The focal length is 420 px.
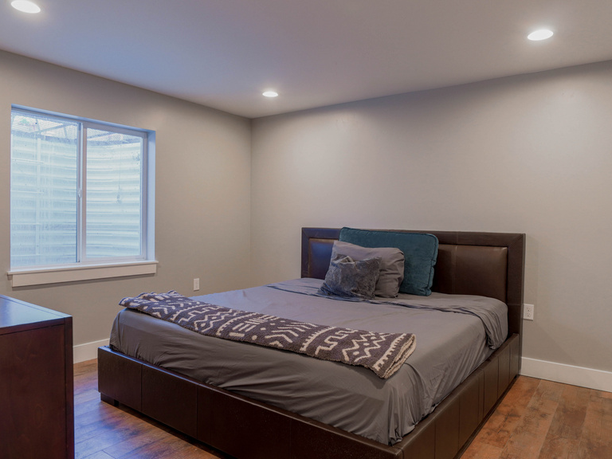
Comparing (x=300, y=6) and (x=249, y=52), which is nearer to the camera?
(x=300, y=6)

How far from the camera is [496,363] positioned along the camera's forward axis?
2586 millimetres

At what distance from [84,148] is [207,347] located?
2436 mm

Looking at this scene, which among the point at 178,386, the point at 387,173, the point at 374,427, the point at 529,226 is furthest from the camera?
the point at 387,173

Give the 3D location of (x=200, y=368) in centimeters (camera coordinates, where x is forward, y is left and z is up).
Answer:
(212, 53, -70)

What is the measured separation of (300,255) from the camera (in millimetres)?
4547

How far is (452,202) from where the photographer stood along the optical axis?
3.59m

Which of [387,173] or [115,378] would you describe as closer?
[115,378]

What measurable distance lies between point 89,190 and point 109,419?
2.03 m

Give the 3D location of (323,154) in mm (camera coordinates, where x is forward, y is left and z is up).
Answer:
(4367, -185, 779)

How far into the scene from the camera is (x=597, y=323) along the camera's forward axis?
3.02 metres

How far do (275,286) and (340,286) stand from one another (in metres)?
0.69

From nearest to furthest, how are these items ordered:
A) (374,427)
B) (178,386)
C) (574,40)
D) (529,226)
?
(374,427) < (178,386) < (574,40) < (529,226)

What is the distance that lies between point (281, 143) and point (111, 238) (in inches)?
79.2

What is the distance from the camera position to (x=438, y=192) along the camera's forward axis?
12.0 ft

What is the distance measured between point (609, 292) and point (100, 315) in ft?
12.9

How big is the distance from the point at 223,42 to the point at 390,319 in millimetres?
2070

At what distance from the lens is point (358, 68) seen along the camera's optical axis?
3.22 meters

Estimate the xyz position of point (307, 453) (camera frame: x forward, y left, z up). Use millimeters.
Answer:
(1690, -8, -897)

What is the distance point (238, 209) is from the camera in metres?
4.84

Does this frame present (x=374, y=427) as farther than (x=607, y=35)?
No

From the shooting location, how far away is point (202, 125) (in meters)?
4.37

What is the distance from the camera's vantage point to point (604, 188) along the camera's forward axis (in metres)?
2.98
